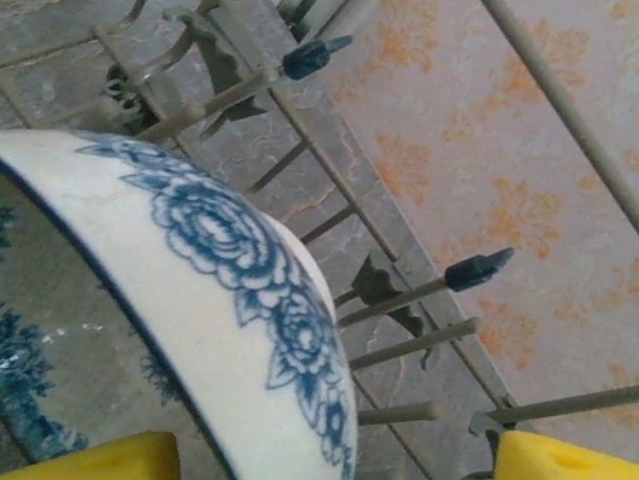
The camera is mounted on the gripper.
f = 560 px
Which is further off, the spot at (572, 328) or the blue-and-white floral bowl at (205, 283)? The spot at (572, 328)
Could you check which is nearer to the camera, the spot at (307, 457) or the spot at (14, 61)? The spot at (307, 457)
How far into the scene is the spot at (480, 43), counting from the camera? 33.2 centimeters
